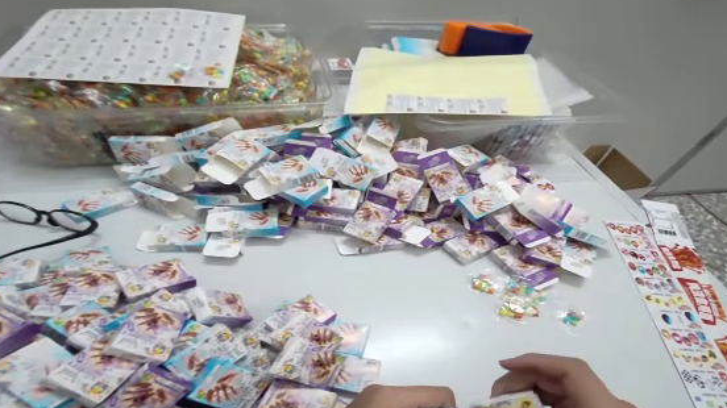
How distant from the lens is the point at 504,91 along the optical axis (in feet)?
1.94

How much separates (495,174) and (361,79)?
264 millimetres

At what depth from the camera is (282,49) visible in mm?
732

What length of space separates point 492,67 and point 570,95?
128mm

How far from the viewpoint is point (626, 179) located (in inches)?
48.22

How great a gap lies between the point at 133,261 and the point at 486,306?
16.25 inches

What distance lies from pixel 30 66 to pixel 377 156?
0.44 metres

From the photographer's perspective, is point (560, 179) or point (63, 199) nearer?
point (63, 199)

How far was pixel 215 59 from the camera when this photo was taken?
583 mm

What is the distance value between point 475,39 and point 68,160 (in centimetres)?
68.3

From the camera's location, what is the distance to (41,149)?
1.898 feet

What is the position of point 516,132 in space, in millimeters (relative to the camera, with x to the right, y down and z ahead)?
(224, -136, 619)

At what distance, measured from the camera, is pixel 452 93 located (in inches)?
23.40

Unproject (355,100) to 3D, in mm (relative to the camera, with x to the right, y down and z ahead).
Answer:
(-9, -180, 586)

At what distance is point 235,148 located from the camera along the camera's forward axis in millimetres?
511

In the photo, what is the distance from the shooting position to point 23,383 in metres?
0.27

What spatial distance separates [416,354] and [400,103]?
0.41 m

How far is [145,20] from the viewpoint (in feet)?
2.05

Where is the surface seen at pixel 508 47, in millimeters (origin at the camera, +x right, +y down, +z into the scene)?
(254, -356, 763)
